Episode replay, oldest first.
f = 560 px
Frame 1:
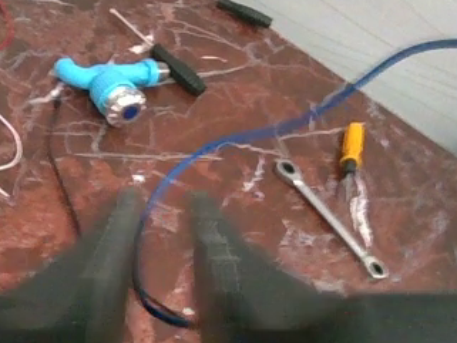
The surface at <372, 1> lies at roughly 28.2 inches from the camera.
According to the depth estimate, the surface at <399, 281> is 20.3 inches from the camera.
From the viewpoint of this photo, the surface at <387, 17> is 28.3 inches away.
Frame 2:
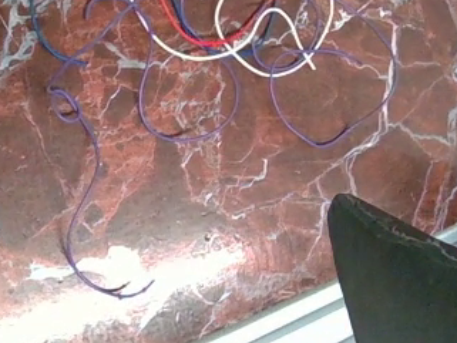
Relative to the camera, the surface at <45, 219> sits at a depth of 11.5 inches.
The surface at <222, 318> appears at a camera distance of 14.0 inches.
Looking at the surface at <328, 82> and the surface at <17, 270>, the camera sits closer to the surface at <17, 270>.
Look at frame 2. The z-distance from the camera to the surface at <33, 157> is 11.3 inches.
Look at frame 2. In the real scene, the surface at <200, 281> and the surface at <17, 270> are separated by 4.4 inches, point to point.
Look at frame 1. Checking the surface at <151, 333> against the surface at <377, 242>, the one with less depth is the surface at <151, 333>.
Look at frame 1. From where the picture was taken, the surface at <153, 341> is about 14.7 inches away.
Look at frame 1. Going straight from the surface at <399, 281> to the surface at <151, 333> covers 9.6 inches.
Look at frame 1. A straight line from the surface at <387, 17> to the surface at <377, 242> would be 12.8 inches long.
